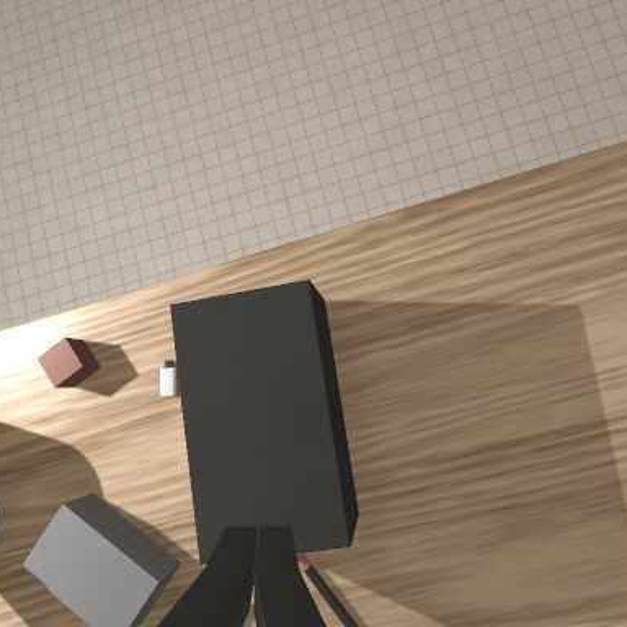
Relative to the hand, does the block seen at (100,564) fall on the left or right?
A: right
B: left
B
In its own camera frame, must the tool tip rise or drop to point straight at the pen seen at (325,591)?
A: up
B: down
B
What's the spacing between the jaw tips and the cube seen at (69,363)?
A: 25.3 cm
B: 38.1 cm
B
how far to the plug seen at (167,379) from the fingertips
A: 68.6 cm
B: 18.8 cm
C: 35.9 cm
D: 131.2 cm
C
Is the pen seen at (325,591) further left than the gripper is?
A: Yes
B: No
B
hmm, the spot at pixel (92,498)... left of my hand or right?
A: left
B: right
A
Are your fingers closer to the box seen at (265,417) or the spot at pixel (142,621)?
A: the spot at pixel (142,621)
B: the box seen at (265,417)
B
